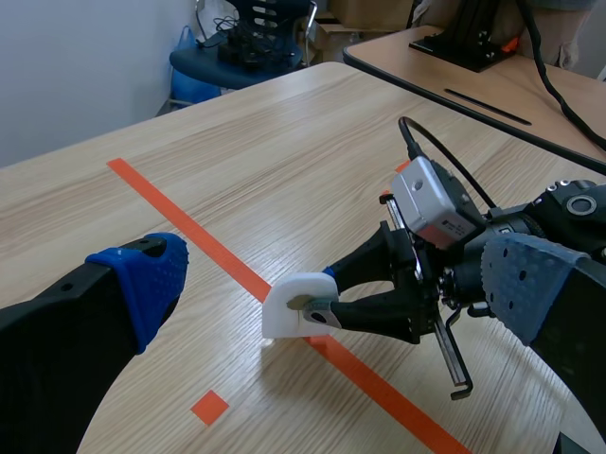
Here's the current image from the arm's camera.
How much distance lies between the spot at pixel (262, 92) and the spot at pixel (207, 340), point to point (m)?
Looks like 0.476 meters.
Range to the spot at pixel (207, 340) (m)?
Roughly 0.310 meters from the viewpoint.
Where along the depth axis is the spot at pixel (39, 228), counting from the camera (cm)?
37.4 centimeters or so.
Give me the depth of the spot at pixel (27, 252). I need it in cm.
Maybe 35.2 centimeters.
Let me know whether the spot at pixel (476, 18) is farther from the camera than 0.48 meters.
yes
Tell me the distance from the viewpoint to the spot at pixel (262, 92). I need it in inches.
I'd estimate 25.4 inches.
